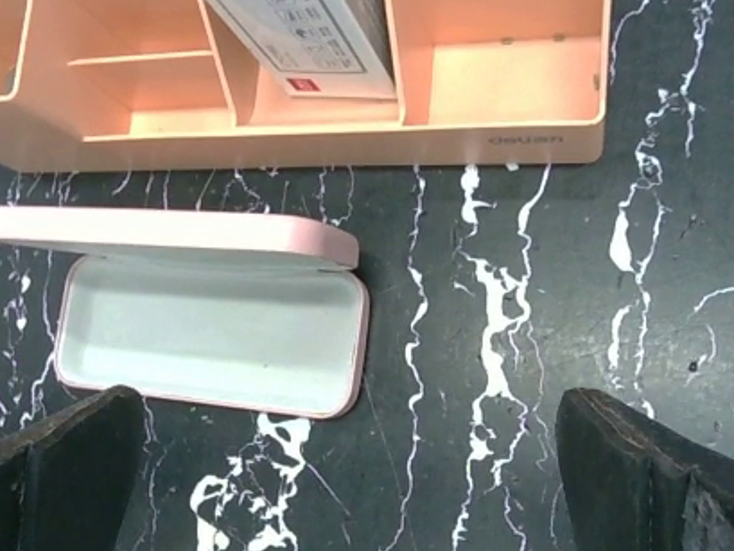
<question>Where along the depth axis is pixel (320, 174), counting from the camera? [centimetres] Leave out the unit.</question>
<answer>35.7</answer>
<question>Where along the depth axis is pixel (465, 131), counting from the camera? [centimetres] Leave out the unit.</question>
<answer>30.0</answer>
<question>Where along the depth axis is pixel (451, 429), counting from the camera? [centimetres] Leave out the unit.</question>
<answer>31.2</answer>
